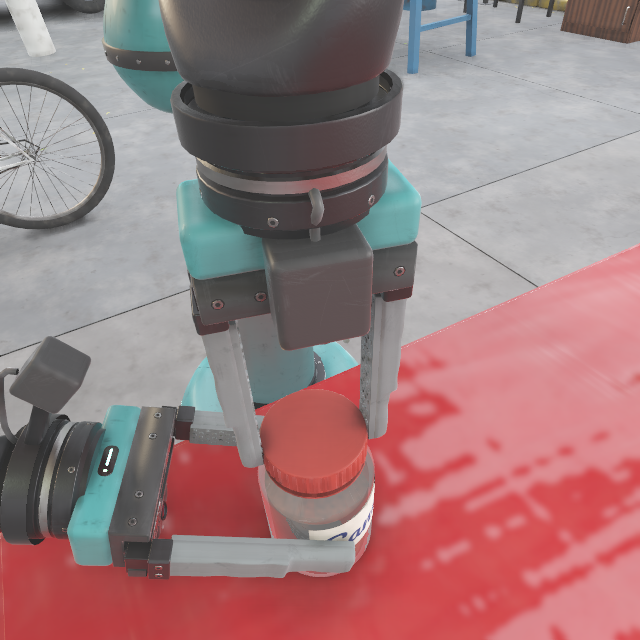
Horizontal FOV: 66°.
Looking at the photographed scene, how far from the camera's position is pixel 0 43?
202.42 inches

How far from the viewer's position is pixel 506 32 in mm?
4590

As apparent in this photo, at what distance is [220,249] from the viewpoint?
0.515 feet

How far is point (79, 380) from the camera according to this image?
22.8cm

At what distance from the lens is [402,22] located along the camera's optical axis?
5.11m

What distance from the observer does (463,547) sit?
32.1 centimetres

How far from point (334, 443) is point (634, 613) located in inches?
8.29

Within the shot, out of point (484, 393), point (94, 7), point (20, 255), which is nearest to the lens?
point (484, 393)

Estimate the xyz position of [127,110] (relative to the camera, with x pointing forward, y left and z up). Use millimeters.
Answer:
(3337, 1308, 1423)

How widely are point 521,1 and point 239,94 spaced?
584.9 cm

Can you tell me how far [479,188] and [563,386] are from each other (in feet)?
6.73

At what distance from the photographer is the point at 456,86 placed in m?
3.44

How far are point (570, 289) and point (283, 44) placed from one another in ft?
1.60

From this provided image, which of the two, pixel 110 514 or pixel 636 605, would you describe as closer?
pixel 110 514

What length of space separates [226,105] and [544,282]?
5.910ft

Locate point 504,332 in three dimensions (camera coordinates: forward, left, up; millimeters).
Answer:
(472, -177, -12)

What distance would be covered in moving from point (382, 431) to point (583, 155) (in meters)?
2.75

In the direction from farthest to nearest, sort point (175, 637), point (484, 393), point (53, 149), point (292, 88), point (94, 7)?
point (94, 7)
point (53, 149)
point (484, 393)
point (175, 637)
point (292, 88)

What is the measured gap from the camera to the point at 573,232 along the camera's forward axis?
6.461ft

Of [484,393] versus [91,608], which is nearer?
[91,608]

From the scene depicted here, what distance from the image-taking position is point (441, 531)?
330mm

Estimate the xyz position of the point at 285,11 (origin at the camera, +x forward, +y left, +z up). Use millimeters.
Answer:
(113, 8, 71)

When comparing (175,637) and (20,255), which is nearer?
(175,637)
